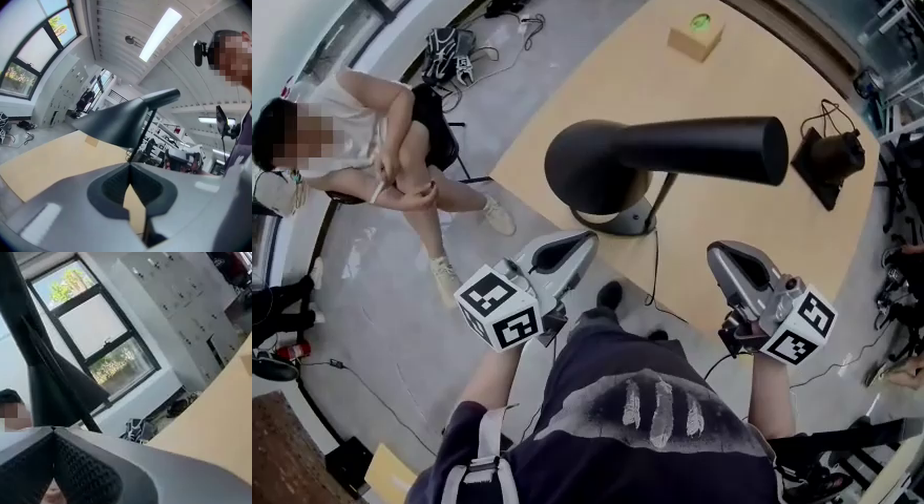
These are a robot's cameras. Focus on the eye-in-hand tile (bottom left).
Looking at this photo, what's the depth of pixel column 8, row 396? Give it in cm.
~88.4 centimetres

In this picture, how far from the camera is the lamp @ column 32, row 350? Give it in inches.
~7.3 inches

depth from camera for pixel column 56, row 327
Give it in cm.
~220.7 centimetres

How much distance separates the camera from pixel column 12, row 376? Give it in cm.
~202.7 centimetres

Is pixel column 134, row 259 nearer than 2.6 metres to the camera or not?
Yes

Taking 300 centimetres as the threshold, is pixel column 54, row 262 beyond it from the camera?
No

